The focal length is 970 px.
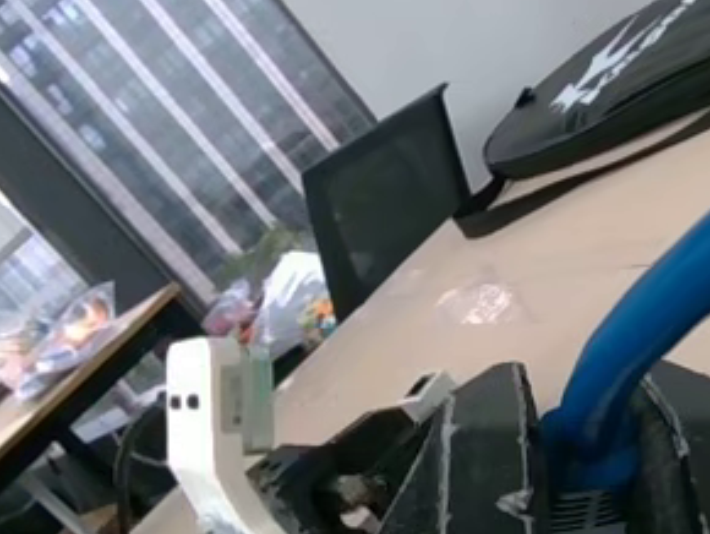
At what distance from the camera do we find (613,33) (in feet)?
2.39

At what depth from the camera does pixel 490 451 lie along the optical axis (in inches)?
2.97

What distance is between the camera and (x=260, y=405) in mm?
342

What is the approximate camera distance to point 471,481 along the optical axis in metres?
0.07

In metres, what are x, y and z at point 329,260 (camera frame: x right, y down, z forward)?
(-0.025, -0.006, 1.069)

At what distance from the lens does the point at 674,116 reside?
0.58 metres

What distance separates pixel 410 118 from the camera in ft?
3.11

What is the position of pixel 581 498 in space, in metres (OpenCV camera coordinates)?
(0.020, 0.020, 0.083)

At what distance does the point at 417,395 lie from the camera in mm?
405

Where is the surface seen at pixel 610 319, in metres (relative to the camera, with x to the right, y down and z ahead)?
(0.019, 0.004, 0.070)

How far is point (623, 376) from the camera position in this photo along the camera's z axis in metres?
0.07

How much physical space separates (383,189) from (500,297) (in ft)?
1.47

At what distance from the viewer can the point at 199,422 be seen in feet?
1.07
